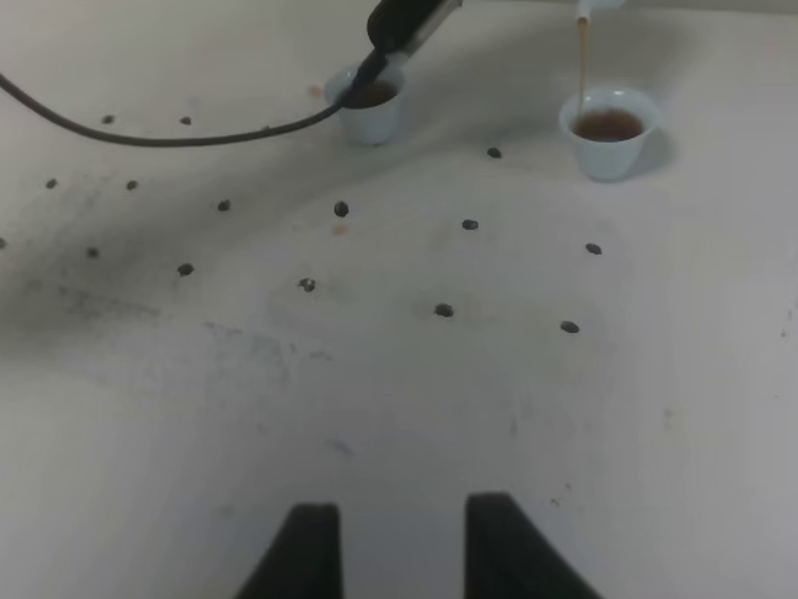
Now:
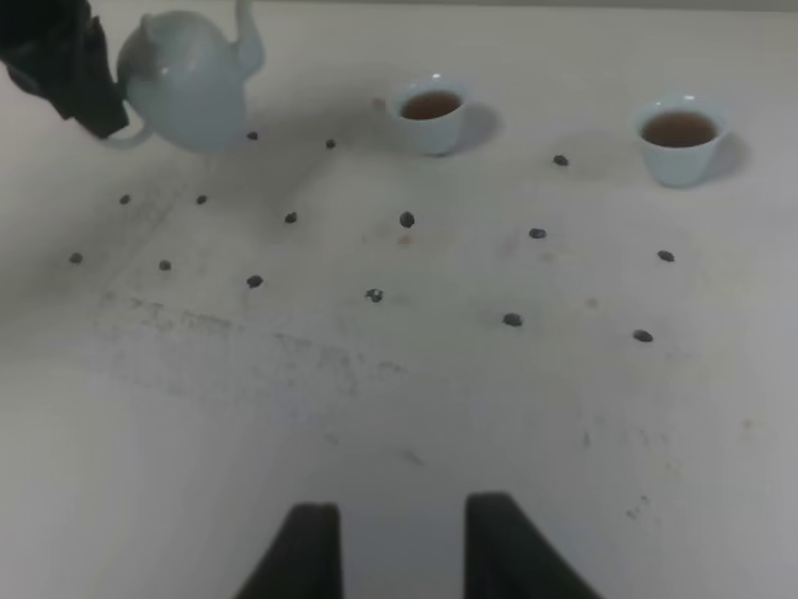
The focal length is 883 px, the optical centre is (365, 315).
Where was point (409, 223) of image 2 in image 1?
[343, 212]
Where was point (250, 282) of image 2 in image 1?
[181, 270]
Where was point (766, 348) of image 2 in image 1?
[687, 340]
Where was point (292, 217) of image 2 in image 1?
[225, 205]
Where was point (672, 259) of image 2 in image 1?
[599, 252]
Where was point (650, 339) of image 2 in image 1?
[576, 330]
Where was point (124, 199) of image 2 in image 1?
[50, 183]
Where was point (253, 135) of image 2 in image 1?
[186, 120]
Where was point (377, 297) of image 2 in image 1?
[309, 286]
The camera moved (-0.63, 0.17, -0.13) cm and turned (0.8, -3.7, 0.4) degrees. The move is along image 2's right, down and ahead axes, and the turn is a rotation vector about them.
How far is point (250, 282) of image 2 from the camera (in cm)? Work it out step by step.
In image 1: (181, 270)
Lens distortion: small
Without the rotation = (181, 270) rotated by (-0.8, 3.7, -0.4) degrees = (240, 284)
Disparity in x = 240 - 250 = -10 px
Pixels from centre = 240 - 365 = -125 px
Depth = (focal length * move right - pixels from centre * move ahead) / disparity = (883 * (-0.63) - (-125) * (-0.13)) / (-10) = (-556.29 - 16.25) / (-10) = -572.54 / (-10) = 57.3 cm
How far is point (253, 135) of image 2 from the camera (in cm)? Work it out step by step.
In image 1: (186, 120)
Lens distortion: small
Without the rotation = (186, 120) rotated by (-0.8, 3.7, -0.4) degrees = (244, 136)
Disparity in x = 244 - 253 = -9 px, too small to triangulate
Estimated depth: about 69.7 cm
